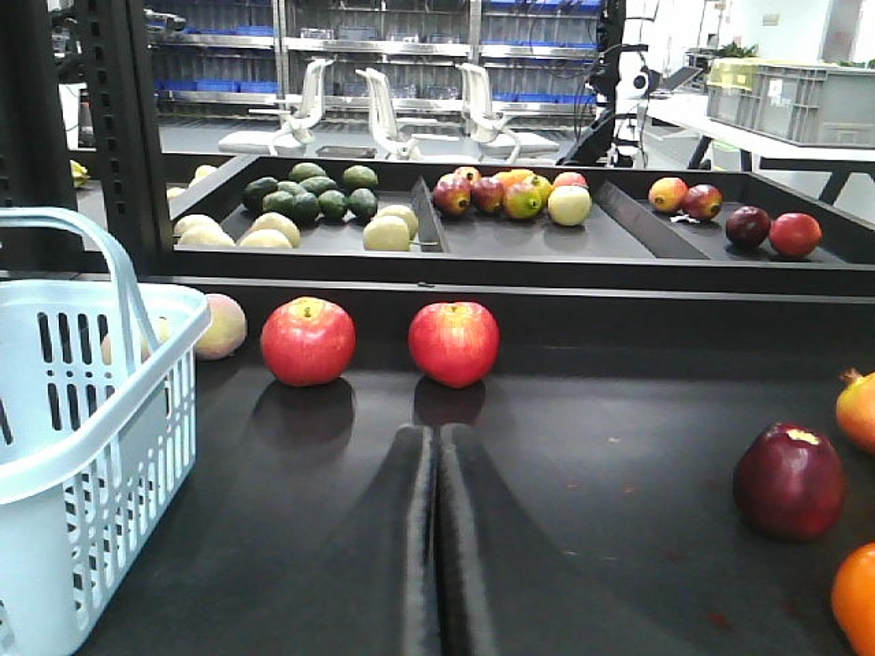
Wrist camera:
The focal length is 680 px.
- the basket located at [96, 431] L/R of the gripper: left
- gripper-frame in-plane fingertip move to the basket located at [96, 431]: left by 7.1 in, then down by 4.8 in
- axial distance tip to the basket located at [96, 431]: 8.6 in
